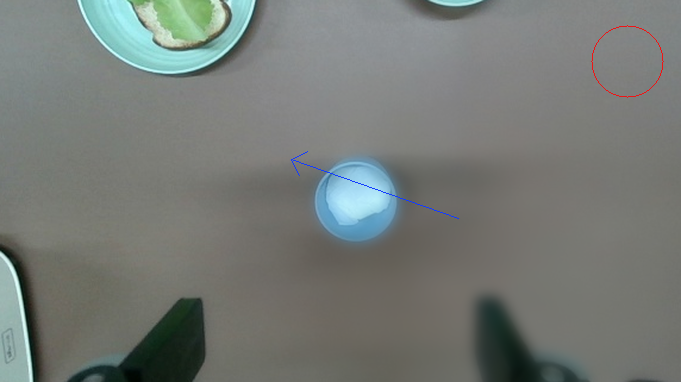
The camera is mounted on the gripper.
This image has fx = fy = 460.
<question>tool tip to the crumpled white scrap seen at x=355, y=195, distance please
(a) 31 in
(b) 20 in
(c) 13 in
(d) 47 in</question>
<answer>c</answer>
